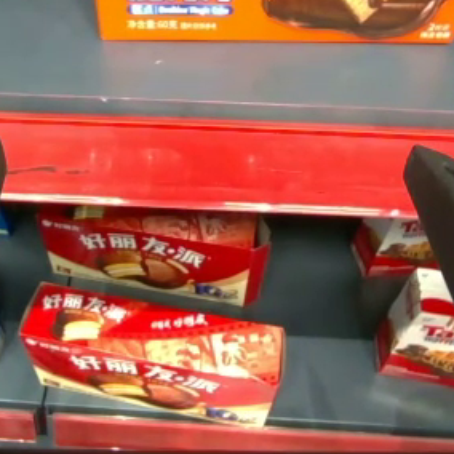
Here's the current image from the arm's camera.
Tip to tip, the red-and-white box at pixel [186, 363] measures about 242 millimetres.
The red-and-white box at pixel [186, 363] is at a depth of 475 millimetres.
